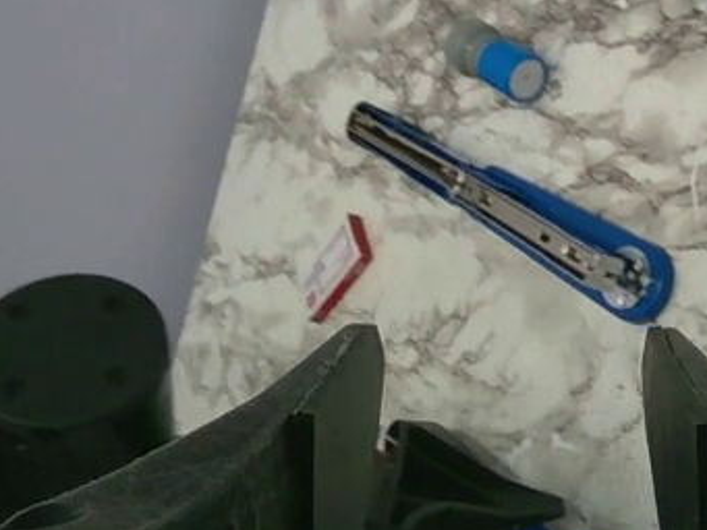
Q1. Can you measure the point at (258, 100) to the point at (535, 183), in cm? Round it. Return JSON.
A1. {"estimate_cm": 39}

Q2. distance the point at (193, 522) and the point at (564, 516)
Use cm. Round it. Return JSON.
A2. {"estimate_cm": 36}

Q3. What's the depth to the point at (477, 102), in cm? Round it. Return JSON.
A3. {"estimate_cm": 53}

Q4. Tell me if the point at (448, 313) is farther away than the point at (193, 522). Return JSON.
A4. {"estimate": true}

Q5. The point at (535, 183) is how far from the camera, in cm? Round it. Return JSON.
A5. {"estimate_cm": 47}

